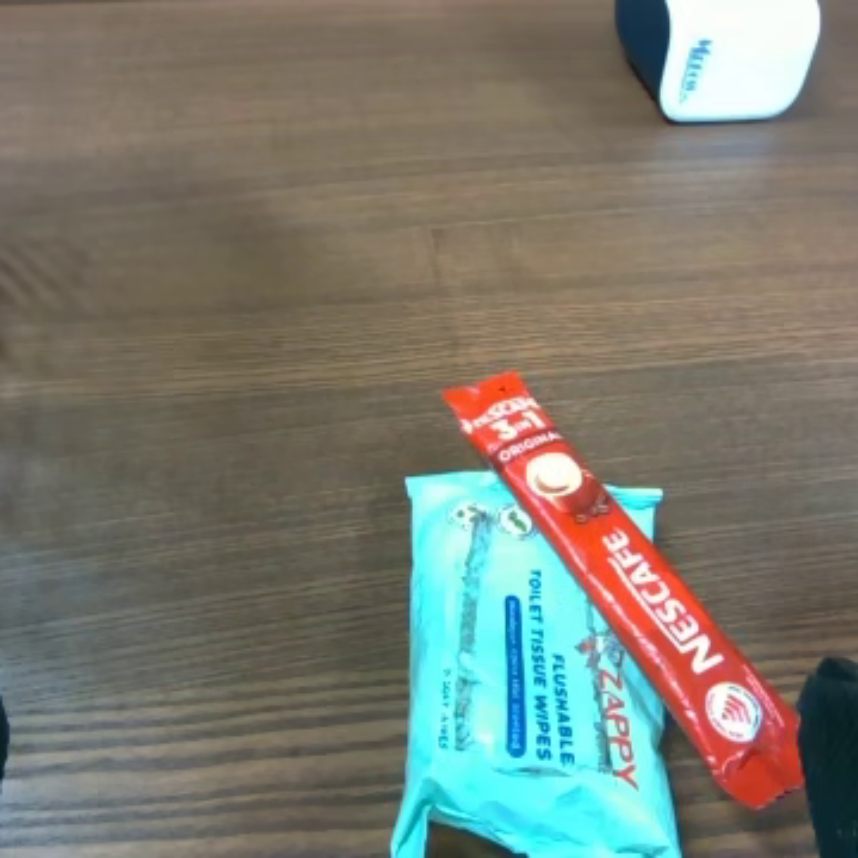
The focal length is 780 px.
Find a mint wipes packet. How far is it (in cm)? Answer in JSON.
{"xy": [537, 773], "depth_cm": 18.8}
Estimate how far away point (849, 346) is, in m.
0.338
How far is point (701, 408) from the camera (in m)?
0.312
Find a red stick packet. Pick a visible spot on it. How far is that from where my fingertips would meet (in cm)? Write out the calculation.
Where the fingertips would meet: pixel (398, 704), depth ≈ 9.5 cm
Red stick packet: pixel (740, 723), depth ≈ 19.8 cm
Ahead = object depth - fingertip depth = 19.8 - 9.5 = 10.3 cm
Right of the fingertips ≈ 8.7 cm
Down from the fingertips ≈ 4.1 cm
Distance = sqrt(ahead^2 + right^2 + down^2) = sqrt(10.3^2 + 8.7^2 + 4.1^2) = 14.1 cm
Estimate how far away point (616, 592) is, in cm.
22.0
